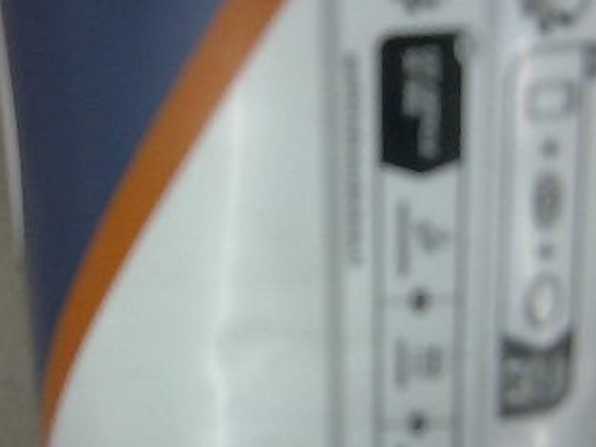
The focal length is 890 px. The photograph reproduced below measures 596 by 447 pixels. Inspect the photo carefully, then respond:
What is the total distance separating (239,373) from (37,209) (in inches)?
0.95

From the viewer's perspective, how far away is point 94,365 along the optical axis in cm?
7.6

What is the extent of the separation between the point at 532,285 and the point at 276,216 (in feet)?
0.068

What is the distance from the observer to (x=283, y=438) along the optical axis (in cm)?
7.2

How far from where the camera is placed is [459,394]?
7.1cm

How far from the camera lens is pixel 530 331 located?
0.071m

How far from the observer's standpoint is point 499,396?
7.2 cm

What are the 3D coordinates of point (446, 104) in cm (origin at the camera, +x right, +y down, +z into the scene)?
(1.1, -0.9, 6.5)

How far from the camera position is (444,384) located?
0.233 feet

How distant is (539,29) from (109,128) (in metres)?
0.033

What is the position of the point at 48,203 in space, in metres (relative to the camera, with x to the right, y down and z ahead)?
(-0.022, -0.002, 0.076)

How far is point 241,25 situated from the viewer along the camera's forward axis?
0.064m

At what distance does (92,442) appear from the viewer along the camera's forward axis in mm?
78

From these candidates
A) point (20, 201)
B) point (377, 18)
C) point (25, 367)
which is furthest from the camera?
point (25, 367)

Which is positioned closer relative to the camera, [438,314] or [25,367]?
[438,314]

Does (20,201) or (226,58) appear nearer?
(226,58)

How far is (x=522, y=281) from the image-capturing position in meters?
0.070

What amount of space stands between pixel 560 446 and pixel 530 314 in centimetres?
1.2

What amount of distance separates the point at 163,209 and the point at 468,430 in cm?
3.0

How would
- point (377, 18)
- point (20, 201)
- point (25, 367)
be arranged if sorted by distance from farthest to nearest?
point (25, 367), point (20, 201), point (377, 18)

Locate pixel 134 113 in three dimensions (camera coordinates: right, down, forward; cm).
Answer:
(-1.3, -0.8, 6.7)

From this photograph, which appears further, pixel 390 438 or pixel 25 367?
pixel 25 367
